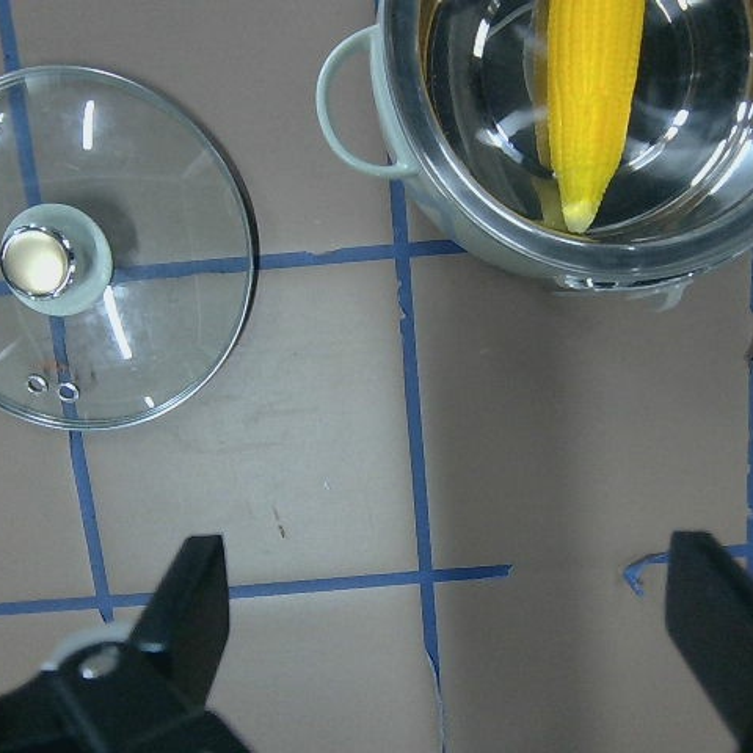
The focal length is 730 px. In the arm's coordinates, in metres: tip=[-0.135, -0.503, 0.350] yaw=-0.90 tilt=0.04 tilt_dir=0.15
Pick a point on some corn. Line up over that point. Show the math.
Corn: pixel (584, 85)
Spot straight below the gripper: (410, 347)
Error right in the picture ~ 0.088 m
Error up in the picture ~ 0.147 m
Picture right, in the arm's axes = (cos(yaw), sin(yaw)) = (cos(-0.90), sin(-0.90)) = (0.622, -0.783)
Picture up, in the arm's axes = (-sin(yaw), cos(yaw)) = (0.783, 0.622)
Move = error right * picture right + error up * picture up = 0.088 * (0.622, -0.783) + 0.147 * (0.783, 0.622) = (0.170, 0.023) m
New position = tip + move = (-0.135, -0.503) + (0.170, 0.023) = (0.035, -0.480) m
Length of the move = sqrt(0.170**2 + 0.023**2) = 0.172 m
Already lined up (within 0.02 m)? 0.172 >= 0.02, so no
